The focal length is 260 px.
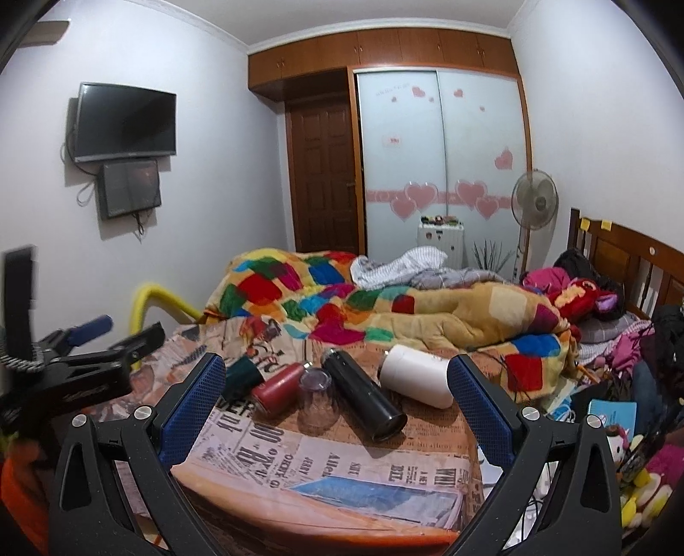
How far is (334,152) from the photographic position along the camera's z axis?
265.4 cm

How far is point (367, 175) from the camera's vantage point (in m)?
2.120

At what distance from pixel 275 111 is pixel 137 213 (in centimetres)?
218.3

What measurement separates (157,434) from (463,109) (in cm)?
245.7

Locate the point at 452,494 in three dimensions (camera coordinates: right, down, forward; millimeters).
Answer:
(161, 285, 244)

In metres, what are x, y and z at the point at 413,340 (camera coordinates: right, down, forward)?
(0.236, 0.170, 0.744)

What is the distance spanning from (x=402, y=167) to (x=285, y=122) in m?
1.583

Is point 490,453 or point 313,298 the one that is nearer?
point 490,453

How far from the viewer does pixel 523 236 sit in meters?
1.600

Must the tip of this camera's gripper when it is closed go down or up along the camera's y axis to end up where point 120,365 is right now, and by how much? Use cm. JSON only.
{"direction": "down", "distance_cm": 1.8}

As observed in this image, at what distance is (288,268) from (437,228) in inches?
47.38

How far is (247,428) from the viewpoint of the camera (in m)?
0.392

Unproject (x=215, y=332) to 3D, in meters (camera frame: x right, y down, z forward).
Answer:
(-0.424, 0.178, 0.875)

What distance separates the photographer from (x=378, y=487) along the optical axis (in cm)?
27.9

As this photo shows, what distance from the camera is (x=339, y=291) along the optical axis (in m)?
1.035

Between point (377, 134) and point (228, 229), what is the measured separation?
1483mm

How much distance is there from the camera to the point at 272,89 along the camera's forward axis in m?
2.133

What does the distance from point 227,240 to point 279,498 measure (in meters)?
2.051

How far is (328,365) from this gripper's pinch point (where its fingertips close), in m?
0.354

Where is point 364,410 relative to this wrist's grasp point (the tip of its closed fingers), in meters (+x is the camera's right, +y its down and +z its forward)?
(0.044, 0.154, 0.233)

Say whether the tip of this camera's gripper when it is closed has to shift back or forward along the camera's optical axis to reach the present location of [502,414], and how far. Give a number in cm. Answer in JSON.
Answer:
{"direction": "back", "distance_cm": 6.2}

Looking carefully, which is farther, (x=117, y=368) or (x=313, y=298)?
(x=313, y=298)

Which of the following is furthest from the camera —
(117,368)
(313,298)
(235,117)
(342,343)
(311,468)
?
(235,117)

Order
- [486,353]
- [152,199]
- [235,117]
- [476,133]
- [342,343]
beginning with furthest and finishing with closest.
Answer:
1. [235,117]
2. [476,133]
3. [152,199]
4. [342,343]
5. [486,353]

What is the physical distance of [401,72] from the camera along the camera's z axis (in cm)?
167.6

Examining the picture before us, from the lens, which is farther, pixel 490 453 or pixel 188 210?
pixel 188 210

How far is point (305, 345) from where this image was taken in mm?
746
